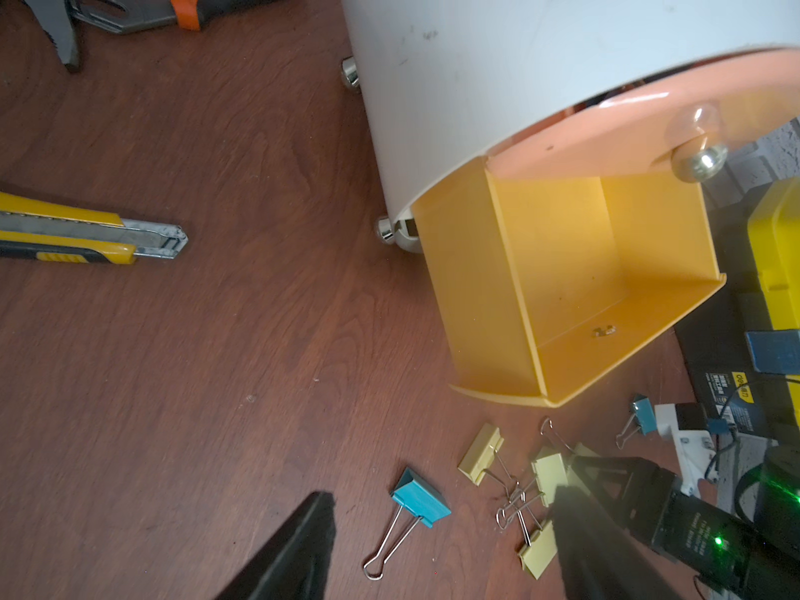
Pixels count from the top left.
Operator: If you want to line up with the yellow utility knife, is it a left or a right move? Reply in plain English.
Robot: Going by the photo, left.
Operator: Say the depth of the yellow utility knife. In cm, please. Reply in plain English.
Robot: Around 18.5 cm.
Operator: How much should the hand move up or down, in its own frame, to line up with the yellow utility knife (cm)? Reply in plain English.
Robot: I'd say 3.9 cm up.
